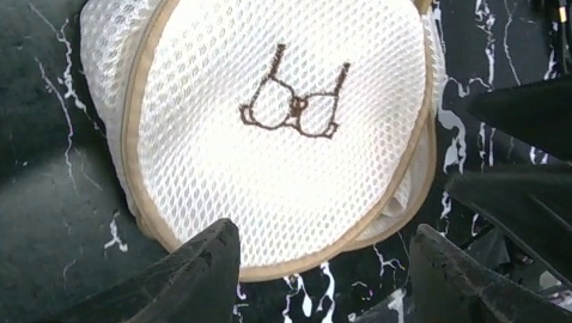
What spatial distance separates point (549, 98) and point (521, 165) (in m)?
0.071

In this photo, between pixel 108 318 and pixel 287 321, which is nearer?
pixel 108 318

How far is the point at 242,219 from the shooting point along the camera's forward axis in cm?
23.7

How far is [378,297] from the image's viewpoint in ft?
1.126

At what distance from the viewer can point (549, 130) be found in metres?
0.281

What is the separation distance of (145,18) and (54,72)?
44 millimetres

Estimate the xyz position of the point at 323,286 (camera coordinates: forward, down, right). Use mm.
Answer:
(311, 75, 23)

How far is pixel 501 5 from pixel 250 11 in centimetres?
21.1

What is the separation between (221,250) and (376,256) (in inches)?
8.73

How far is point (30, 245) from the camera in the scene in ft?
0.696

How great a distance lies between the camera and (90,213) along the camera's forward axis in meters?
0.222

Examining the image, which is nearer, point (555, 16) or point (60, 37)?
point (60, 37)

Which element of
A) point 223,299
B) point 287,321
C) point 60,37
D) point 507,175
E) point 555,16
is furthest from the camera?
point 555,16

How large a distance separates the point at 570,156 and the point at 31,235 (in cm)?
27.6

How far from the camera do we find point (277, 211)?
249 millimetres

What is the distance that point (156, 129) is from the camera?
19.0cm

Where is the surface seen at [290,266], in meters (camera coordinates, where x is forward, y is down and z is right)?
(0.258, 0.052, 0.003)

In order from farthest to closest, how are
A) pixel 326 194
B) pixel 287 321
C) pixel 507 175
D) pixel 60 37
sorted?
1. pixel 287 321
2. pixel 326 194
3. pixel 507 175
4. pixel 60 37

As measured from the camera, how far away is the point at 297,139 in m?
0.244

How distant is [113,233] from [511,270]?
335 mm

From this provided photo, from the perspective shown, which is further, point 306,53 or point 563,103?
point 563,103

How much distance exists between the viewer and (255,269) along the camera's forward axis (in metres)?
0.245

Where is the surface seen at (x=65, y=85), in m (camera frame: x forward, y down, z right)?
(0.203, -0.029, -0.083)
